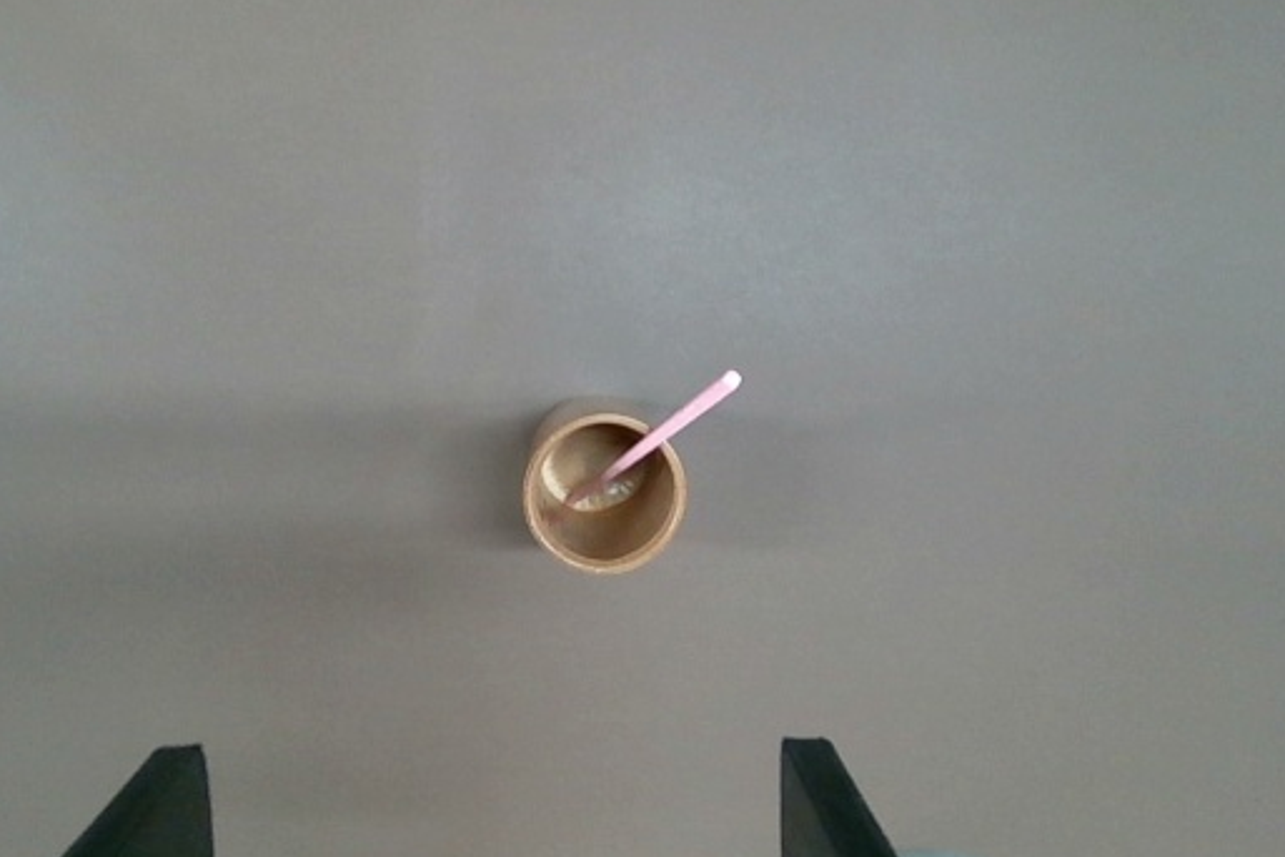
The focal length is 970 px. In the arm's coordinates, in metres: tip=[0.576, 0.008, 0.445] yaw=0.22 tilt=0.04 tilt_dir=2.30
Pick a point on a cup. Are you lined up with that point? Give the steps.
Cup: pixel (617, 527)
Spot straight below the gripper: (546, 458)
Gap right in the image ≈ 0.039 m
Gap up in the image ≈ -0.044 m
Image right, in the arm's axes = (cos(yaw), sin(yaw)) = (cos(0.22), sin(0.22)) = (0.976, 0.218)
Image up, in the arm's axes = (-sin(yaw), cos(yaw)) = (-0.218, 0.976)
Move = gap right * image right + gap up * image up = 0.039 * (0.976, 0.218) + (-0.044) * (-0.218, 0.976) = (0.048, -0.034) m
Target = tip + move = (0.576, 0.008) + (0.048, -0.034) = (0.624, -0.026) m
Distance to move = sqrt(0.048^2 + (-0.034)^2) = 0.059 m
Lined up (within 0.02 m)? 0.059 >= 0.02, so no
